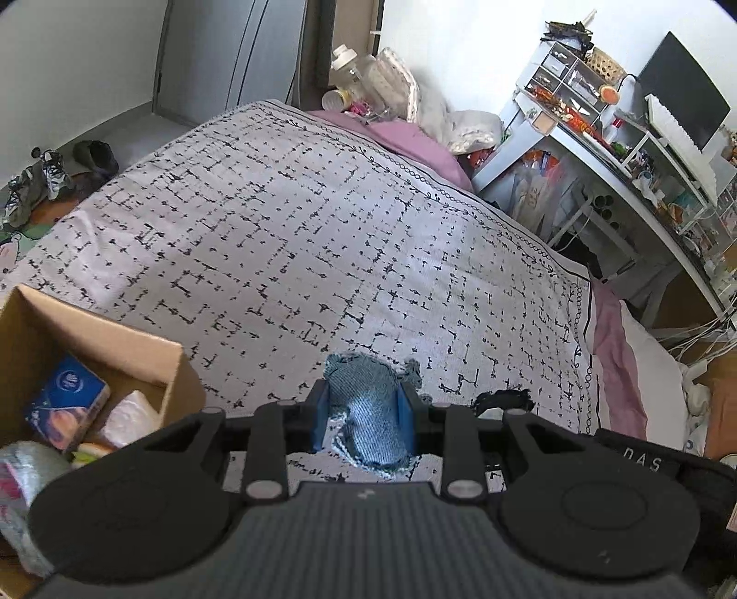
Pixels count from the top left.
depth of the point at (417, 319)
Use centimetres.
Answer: It's 36.6 cm away.
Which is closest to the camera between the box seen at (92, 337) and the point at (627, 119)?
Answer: The closer one is the box seen at (92, 337).
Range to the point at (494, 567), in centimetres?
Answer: Maybe 3.9 cm.
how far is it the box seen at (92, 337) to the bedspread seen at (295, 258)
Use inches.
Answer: Straight line: 9.1 in.
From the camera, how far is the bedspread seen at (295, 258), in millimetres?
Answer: Depth: 366 mm.
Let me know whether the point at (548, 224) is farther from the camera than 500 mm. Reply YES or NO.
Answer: YES
